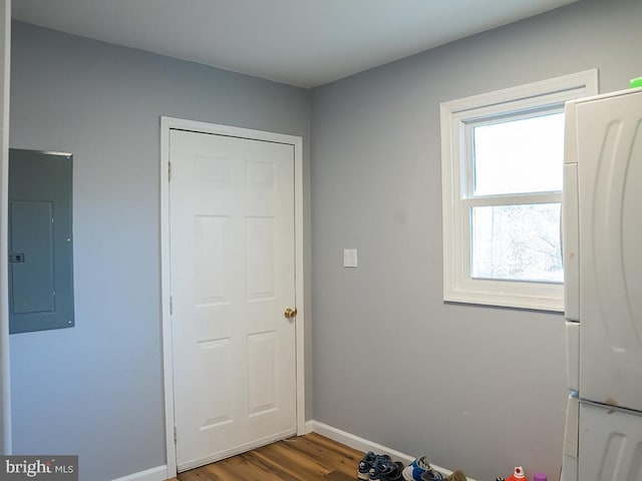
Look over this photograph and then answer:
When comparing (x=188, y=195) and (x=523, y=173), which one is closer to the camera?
(x=523, y=173)

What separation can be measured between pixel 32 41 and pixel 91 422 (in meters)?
1.94

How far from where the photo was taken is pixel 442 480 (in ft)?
8.20

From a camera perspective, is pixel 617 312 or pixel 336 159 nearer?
pixel 617 312

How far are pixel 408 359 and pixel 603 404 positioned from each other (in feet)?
4.84

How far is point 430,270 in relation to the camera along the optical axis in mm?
2727

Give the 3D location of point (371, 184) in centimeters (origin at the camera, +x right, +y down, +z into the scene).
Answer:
(32, -35, 305)

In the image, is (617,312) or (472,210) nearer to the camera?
(617,312)

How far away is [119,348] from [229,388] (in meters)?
0.76

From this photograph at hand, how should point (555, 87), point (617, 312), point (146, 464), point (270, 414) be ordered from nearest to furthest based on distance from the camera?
point (617, 312) → point (555, 87) → point (146, 464) → point (270, 414)

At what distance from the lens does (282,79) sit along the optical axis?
3.25m

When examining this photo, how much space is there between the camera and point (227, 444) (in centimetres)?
304

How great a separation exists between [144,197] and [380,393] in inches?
72.4

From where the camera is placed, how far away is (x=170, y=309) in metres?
2.81

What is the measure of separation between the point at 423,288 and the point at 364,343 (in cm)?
61

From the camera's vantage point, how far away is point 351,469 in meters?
2.88

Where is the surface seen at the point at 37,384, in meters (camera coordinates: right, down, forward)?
(-1.39, 0.70, 2.36)

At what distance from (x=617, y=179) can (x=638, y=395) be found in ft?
2.01

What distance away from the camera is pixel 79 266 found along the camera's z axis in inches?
97.9

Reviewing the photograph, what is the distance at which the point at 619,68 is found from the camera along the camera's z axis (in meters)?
2.04

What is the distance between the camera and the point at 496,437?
2445mm

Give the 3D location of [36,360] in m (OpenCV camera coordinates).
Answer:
(-1.39, 0.59, 2.36)

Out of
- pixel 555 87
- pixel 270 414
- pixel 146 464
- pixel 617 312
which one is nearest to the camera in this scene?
pixel 617 312
